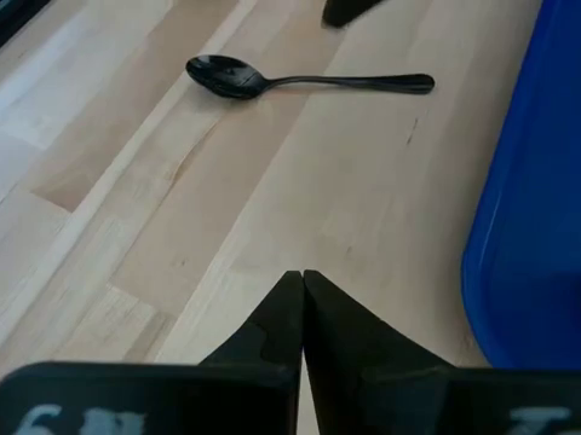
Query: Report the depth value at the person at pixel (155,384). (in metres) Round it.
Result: Not in view
Query: Point to a spoon.
Result: (295,80)
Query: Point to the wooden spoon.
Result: Wooden spoon not found
